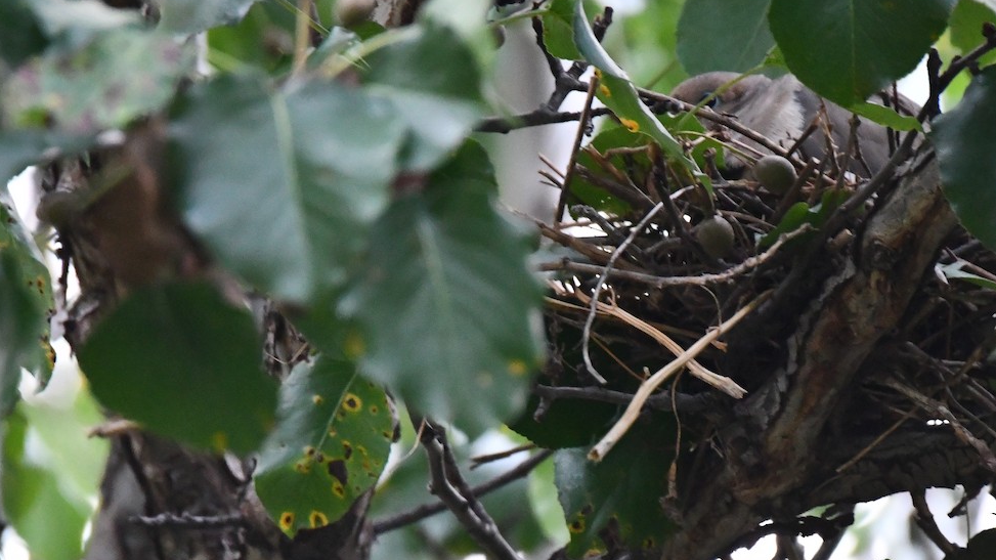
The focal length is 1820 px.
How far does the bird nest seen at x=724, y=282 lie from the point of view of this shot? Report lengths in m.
0.698 m.
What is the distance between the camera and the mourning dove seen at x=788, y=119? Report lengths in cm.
102.0 cm.
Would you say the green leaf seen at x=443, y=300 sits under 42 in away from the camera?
Yep.
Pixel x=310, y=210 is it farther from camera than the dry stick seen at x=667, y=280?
Nope.
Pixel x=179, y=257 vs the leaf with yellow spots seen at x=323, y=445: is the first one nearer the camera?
Yep.
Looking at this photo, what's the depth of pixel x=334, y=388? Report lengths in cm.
72.5 cm.
